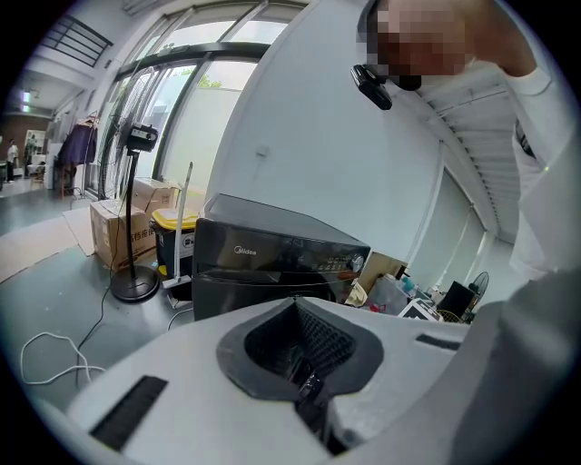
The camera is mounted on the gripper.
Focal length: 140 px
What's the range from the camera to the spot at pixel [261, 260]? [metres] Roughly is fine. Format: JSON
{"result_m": 0.31}
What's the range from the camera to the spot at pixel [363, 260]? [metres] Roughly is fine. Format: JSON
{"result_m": 0.50}
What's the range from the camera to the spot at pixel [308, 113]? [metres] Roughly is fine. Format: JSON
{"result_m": 0.98}
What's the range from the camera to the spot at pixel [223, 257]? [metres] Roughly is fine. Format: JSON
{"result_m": 0.27}
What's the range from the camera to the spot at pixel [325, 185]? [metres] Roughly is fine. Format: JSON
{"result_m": 1.14}
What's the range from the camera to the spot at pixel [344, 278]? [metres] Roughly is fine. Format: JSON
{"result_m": 0.48}
